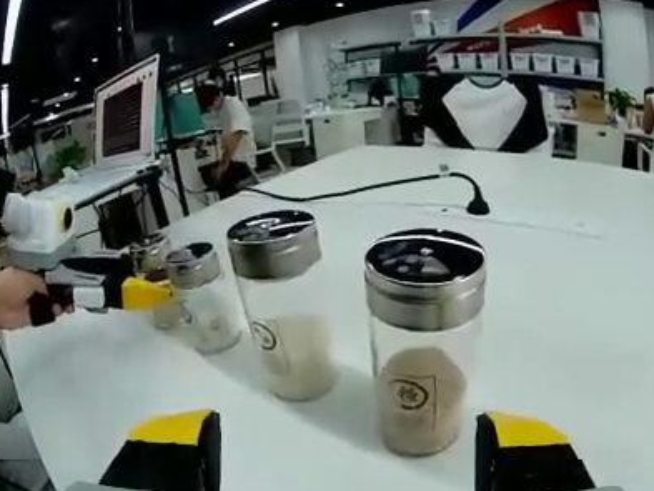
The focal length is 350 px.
Distance to point (x=123, y=50) exceeds distance to point (x=55, y=200) by how much? Tell me briefly.
About 0.434 metres further away.
Distance to point (x=438, y=30) exceeds distance to point (x=388, y=393) by how much? Tell me briefly.
About 4.152 metres further away.
Distance to point (x=609, y=187) exceeds distance to point (x=624, y=205) by how much? Tell me briefly.
About 0.104 metres further away.
Say the depth of point (x=593, y=258). Tell me briefly.
It's roughly 0.334 metres from the lens.
